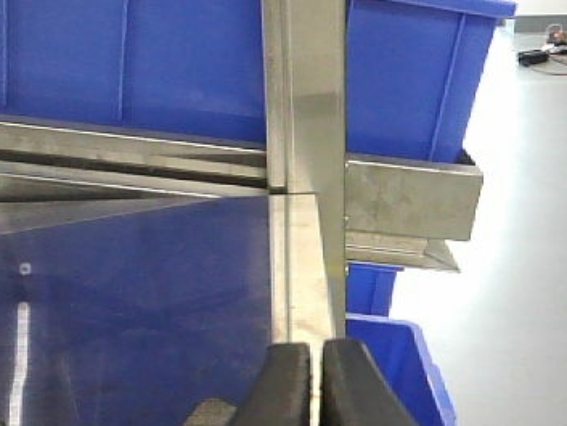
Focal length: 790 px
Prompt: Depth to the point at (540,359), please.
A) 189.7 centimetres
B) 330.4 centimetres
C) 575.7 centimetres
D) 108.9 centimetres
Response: A

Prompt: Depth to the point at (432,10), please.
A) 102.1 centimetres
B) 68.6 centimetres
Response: B

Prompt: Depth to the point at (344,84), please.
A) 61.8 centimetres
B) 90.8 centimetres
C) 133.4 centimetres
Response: A

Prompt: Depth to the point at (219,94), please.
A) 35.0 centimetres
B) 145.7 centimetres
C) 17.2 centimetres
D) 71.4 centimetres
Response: D

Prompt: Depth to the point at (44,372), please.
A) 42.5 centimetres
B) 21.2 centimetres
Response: A

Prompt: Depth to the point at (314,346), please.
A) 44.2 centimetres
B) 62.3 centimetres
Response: A

